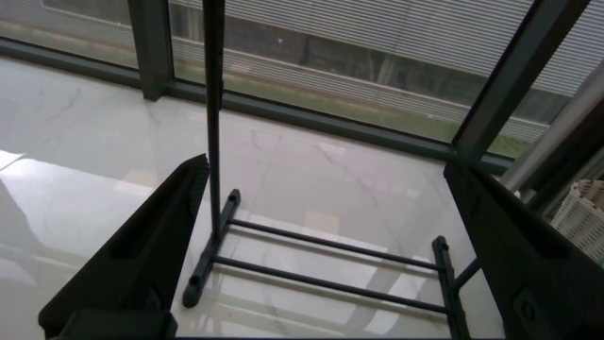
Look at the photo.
Query: how much further back is the surface at column 446, row 13 compared to the surface at column 61, row 238
In cm, please. Return JSON.
Result: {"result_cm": 32.0}
Query: What's the distance to the surface at column 361, row 149 from the camera position (cm)? Return JSON.
Result: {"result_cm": 146.2}
Query: depth from camera for the surface at column 81, row 102
In cm, please. Return JSON.
Result: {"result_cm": 135.2}
Query: What distance separates the surface at column 99, row 156 from the camera (cm)? Return JSON.
Result: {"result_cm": 113.2}
Query: What's the distance between the surface at column 61, row 238 and the surface at column 81, row 102 (cm)? Return JSON.
Result: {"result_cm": 74.3}
Query: what depth is the surface at column 260, row 165 at
In cm, please. Return JSON.
Result: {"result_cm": 125.4}
Query: Not the pixel distance, the real one: how far is the surface at column 533, row 59 from the surface at column 99, row 156 (cm)? Return JSON.
Result: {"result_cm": 162.1}
